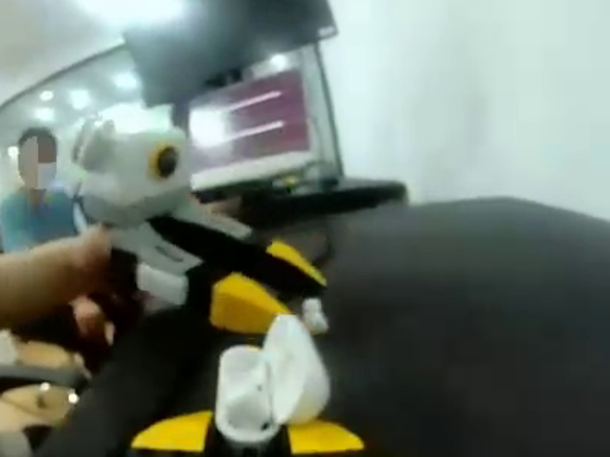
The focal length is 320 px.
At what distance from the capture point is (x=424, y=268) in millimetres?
297

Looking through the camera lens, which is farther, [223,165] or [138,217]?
[223,165]

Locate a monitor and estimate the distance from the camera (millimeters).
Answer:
[256, 113], 771 millimeters

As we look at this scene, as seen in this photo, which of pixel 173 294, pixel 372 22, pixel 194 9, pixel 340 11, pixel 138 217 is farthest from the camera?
pixel 340 11

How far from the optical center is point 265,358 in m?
0.109

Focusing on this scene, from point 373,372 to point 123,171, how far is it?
0.626ft

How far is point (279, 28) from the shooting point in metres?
0.618

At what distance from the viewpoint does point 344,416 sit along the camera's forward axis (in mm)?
124

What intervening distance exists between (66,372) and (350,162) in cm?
207.2

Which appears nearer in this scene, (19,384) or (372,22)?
(19,384)

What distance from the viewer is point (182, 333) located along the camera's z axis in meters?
0.221

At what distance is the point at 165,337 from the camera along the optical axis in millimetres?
218

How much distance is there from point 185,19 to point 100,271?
79.9 cm

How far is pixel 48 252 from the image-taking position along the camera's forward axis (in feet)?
0.712

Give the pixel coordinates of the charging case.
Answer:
[271, 381]

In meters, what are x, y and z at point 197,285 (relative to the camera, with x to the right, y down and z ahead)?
(-0.061, 0.032, 0.176)

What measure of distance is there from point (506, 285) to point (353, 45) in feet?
5.450

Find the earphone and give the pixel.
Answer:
(315, 314)

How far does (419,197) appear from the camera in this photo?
127.5 centimetres

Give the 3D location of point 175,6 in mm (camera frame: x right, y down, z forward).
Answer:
(-325, -645, 706)
